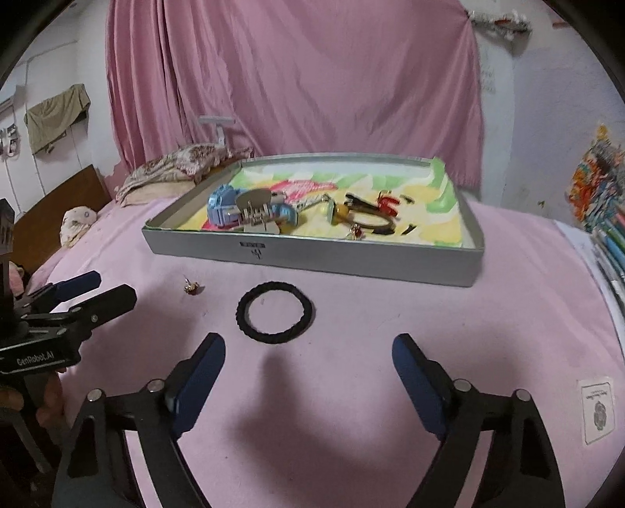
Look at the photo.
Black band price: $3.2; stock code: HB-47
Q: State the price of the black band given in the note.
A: $3.2
Q: delta depth the pink curtain at 293,78 vs the point at 234,211 in cm?
A: 69.9cm.
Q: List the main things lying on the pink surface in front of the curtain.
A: Grey tray of small accessories, black ring-shaped band, small gold-coloured trinket
Q: Which sits closer to the camera, pixel 324,110 or the small gold earring at 191,288, in this frame?
A: The small gold earring at 191,288.
Q: how far away is the shallow grey box at 312,256 from the camera in this shot
[cm]
A: 18.4cm.
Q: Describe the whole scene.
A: A shallow grey tray holding small colourful accessories sits on a surface covered in pink fabric, with a black ring-shaped band and a small gold-coloured trinket in front of it. A pink curtain hangs behind, and dark gripper fingers reach in from the bottom and left. Pale walls, a hanging greenish cloth and some bedding can be seen in the background.
Q: From the camera, how far is pixel 482,136 in cm?
A: 81.8cm.
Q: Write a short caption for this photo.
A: Trinkets in a shallow tray on a pink-covered surface
